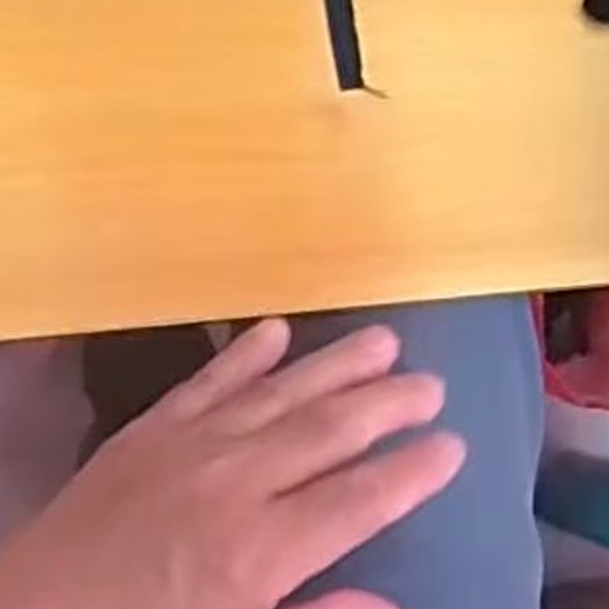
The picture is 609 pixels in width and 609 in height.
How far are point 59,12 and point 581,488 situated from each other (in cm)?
62.1

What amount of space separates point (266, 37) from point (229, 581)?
0.686 ft

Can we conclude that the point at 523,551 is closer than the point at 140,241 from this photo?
No

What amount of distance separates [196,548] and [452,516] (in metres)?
0.174

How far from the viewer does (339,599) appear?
1.158 feet

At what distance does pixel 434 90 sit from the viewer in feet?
1.427

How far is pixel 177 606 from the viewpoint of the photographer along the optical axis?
0.337 metres

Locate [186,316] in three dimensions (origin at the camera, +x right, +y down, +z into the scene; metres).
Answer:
(-0.044, 0.004, 0.424)

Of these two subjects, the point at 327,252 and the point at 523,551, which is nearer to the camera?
the point at 327,252

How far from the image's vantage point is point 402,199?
1.413 feet

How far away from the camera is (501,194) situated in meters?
0.431

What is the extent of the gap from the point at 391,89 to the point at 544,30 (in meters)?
0.065

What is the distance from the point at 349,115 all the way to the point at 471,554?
191 mm

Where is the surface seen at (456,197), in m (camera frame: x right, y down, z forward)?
(0.057, -0.041, 0.431)

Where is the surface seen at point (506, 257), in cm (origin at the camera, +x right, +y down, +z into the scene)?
(7.6, -1.8, 42.8)

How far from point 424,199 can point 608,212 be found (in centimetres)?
6.9

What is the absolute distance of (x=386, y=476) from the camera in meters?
0.367

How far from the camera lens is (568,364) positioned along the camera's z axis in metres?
0.884

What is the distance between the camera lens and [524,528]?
1.662 feet

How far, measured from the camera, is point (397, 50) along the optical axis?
43.6 cm

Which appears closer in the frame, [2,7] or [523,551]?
[2,7]
